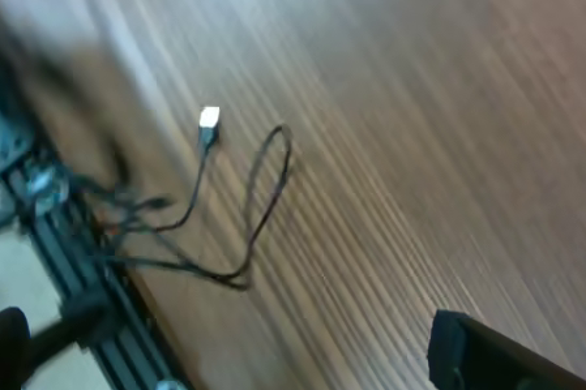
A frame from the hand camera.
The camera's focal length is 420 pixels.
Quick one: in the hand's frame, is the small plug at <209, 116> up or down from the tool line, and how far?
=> 2.8 cm down
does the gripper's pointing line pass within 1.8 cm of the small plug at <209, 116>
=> no
